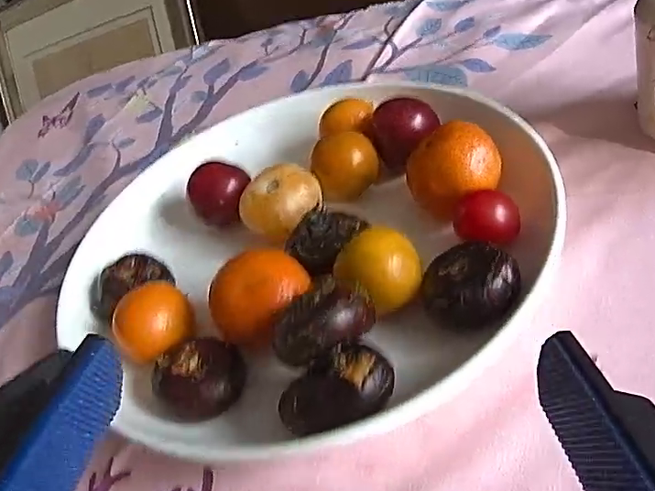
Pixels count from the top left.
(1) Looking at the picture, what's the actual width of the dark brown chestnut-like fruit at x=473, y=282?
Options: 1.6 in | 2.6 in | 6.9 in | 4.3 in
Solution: 1.6 in
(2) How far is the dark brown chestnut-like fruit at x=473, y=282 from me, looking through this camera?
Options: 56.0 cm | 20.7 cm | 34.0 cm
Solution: 20.7 cm
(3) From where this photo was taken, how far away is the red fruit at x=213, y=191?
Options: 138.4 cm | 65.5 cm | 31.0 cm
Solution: 31.0 cm
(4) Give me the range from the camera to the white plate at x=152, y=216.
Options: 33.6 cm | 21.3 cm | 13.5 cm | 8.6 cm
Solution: 33.6 cm
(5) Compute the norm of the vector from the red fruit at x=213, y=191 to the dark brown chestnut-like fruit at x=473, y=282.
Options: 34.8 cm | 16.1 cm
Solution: 16.1 cm
